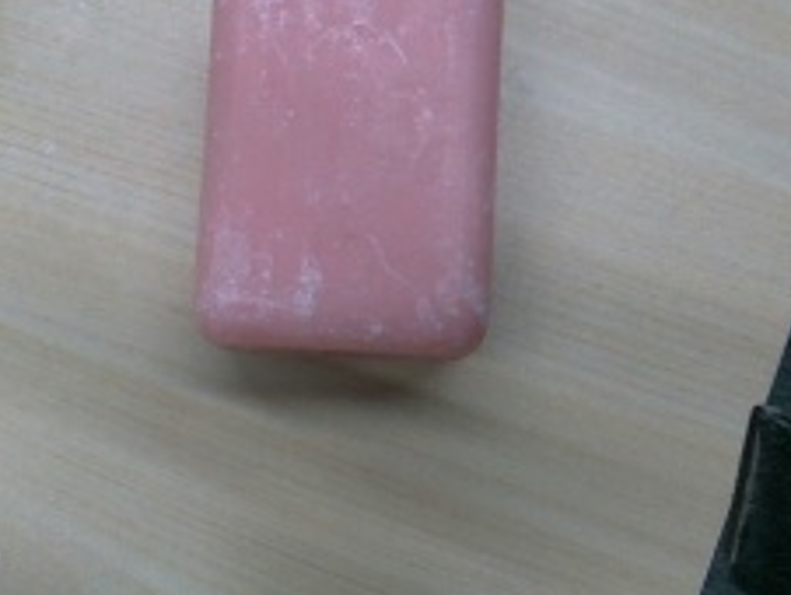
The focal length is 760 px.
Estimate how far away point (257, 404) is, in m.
0.162
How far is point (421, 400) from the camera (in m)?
0.161
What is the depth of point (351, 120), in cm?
13.1
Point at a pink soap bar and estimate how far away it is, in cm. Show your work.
Pixel: (351, 152)
Opposite edges: (206, 145), (496, 160)
Span in the image = sqrt((496 - 206)^2 + (160 - 145)^2) = 290 px
Actual span: about 5.1 cm
Depth = focal length * actual span / span in the image = 760 * 5.1 / 290 = 13.4 cm
